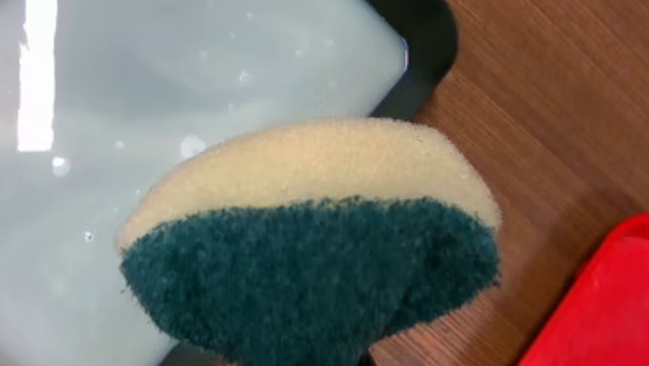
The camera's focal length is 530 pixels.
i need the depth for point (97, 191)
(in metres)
0.233 metres

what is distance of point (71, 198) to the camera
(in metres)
0.230 metres

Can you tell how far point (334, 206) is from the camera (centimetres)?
5.8 centimetres

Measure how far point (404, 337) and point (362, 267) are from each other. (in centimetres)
22.9 centimetres

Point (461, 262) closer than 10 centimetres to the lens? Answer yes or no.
Yes

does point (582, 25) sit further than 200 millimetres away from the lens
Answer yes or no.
Yes

